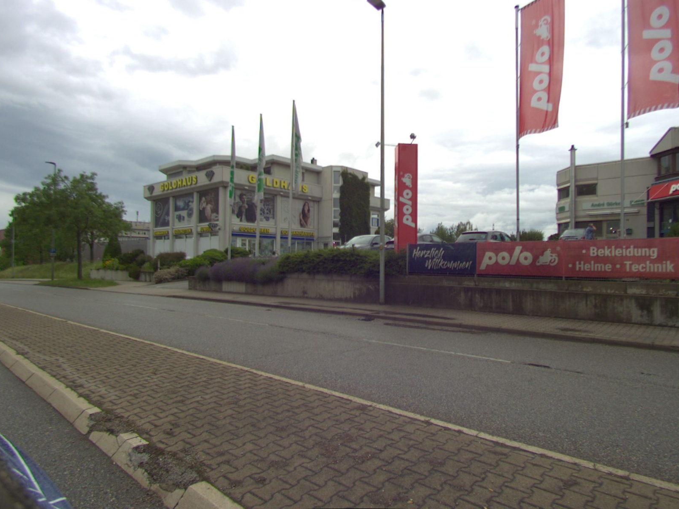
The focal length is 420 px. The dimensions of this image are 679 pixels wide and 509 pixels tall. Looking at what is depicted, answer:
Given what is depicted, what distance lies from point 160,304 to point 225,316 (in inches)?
223

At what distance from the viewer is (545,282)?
11.3 m

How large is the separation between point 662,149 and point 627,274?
77.2 feet

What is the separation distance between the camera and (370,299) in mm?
15288

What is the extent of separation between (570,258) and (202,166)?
1730 inches

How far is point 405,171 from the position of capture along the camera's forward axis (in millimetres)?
15489

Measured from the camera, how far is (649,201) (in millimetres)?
25886

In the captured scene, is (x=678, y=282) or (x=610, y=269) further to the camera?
(x=610, y=269)

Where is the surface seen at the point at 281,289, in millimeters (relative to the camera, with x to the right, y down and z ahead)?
(-2495, 1504, 18671)

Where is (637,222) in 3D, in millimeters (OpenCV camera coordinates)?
(21369, -2264, 29405)

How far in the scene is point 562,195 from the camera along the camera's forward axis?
35.2m

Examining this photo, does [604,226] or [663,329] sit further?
[604,226]

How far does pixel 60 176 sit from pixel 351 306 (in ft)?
101

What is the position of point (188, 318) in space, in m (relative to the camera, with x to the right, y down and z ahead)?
(-4.13, 1.70, 11.82)

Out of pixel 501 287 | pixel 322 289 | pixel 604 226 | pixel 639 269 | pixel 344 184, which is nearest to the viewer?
pixel 639 269

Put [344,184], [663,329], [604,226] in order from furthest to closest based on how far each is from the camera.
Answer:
[344,184]
[604,226]
[663,329]

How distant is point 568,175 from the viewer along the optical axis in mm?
32722

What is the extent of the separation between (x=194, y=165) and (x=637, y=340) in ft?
158

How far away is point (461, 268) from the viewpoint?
1309 cm

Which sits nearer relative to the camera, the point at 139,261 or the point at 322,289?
the point at 322,289

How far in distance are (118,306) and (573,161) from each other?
31.9 meters

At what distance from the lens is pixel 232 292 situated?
2130cm

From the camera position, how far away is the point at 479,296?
1245 cm
